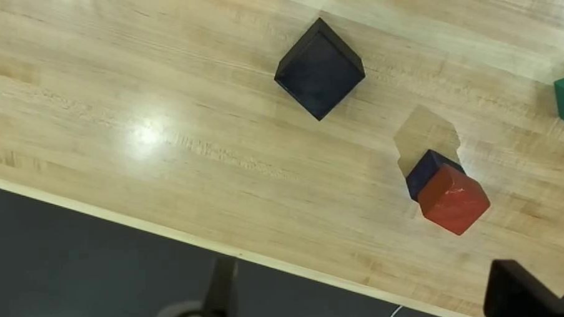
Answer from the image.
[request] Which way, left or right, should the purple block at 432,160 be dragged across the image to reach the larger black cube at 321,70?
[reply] Left
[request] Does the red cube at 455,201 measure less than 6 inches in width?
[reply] Yes
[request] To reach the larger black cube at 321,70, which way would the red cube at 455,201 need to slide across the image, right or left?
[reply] Left
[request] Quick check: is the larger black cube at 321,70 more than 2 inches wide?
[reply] Yes
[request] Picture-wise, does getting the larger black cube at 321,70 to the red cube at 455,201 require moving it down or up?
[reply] Down
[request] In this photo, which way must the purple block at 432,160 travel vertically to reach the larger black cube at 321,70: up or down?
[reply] Up
